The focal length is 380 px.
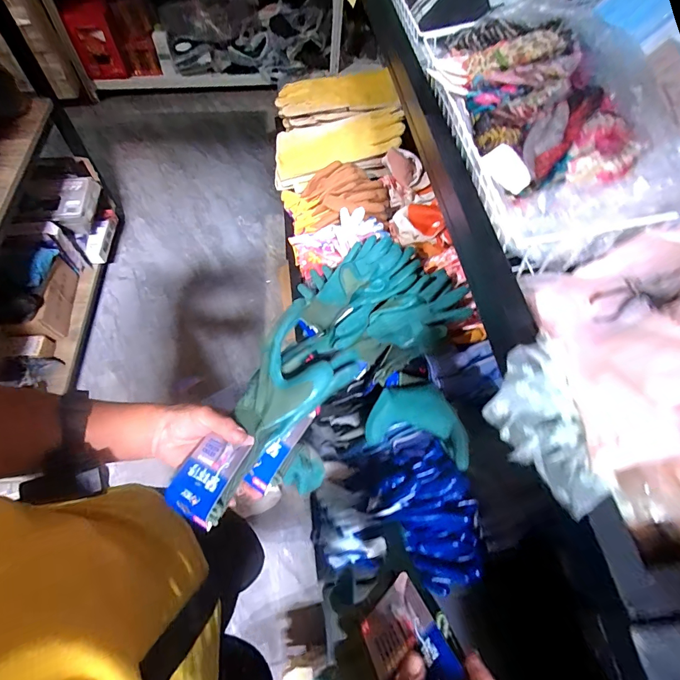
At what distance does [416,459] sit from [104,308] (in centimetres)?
155.8

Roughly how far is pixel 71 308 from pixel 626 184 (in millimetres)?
1737

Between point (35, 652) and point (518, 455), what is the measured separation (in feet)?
1.203

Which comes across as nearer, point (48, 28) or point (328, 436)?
point (328, 436)

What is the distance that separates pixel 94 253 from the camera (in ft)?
4.939

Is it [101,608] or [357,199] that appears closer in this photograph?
[101,608]

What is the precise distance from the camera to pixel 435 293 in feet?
2.373

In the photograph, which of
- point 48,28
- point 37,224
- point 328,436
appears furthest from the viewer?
point 48,28

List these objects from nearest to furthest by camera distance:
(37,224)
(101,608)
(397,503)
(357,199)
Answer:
(101,608), (397,503), (357,199), (37,224)

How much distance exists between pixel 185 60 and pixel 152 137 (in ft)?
2.157

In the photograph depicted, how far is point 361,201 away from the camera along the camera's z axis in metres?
0.882

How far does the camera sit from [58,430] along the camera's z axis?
14.69 inches

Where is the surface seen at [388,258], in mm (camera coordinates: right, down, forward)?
(93, -166, 767)

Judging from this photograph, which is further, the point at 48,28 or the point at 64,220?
the point at 48,28

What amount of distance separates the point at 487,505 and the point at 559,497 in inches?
13.00

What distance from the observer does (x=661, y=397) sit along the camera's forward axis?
30.8 centimetres

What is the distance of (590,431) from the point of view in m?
0.335

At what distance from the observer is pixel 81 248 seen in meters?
1.439

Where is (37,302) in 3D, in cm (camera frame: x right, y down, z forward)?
(-105.2, -13.1, 124.6)

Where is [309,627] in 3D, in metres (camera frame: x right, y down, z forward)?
(-0.095, 0.828, 1.161)

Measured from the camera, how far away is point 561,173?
16.96 inches

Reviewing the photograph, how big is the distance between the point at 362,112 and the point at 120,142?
163.8cm

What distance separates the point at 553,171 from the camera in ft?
1.431
